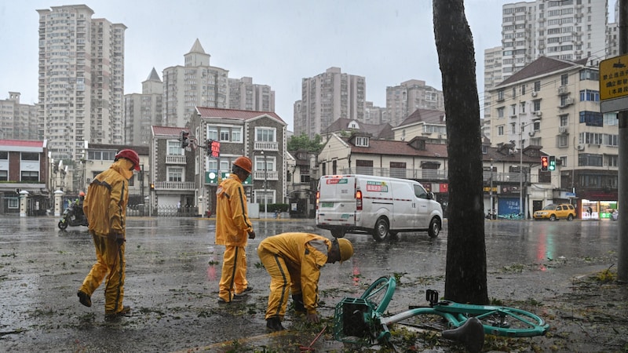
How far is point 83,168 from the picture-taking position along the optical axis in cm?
6488

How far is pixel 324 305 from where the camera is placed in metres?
5.83

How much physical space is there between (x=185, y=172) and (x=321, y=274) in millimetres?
49418

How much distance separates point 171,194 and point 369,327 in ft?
174

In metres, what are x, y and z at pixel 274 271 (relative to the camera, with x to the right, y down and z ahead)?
(-0.39, 0.94, 4.80)

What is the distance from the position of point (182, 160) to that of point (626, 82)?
51752mm

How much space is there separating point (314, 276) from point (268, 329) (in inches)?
26.8

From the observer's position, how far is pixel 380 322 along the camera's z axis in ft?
13.4

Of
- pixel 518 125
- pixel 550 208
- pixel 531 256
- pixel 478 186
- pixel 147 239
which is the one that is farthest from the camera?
pixel 518 125

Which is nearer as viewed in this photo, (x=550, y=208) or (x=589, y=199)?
(x=550, y=208)

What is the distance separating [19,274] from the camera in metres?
8.14

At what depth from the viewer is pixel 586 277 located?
320 inches

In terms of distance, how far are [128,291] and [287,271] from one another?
310 centimetres

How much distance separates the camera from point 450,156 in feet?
17.3

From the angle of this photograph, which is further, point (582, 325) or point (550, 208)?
point (550, 208)

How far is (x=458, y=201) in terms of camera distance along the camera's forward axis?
5.19 m

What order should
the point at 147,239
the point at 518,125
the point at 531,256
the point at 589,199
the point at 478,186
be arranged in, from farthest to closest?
the point at 518,125 → the point at 589,199 → the point at 147,239 → the point at 531,256 → the point at 478,186

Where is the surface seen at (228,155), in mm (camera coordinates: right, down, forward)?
(-8642, -2091, 48844)

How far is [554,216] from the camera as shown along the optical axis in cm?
4538

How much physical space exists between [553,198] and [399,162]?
19.9 m

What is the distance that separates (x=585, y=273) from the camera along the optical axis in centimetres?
884

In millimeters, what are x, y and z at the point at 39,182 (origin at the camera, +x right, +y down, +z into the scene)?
(-33390, 717, 59125)

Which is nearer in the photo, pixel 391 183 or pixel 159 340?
pixel 159 340
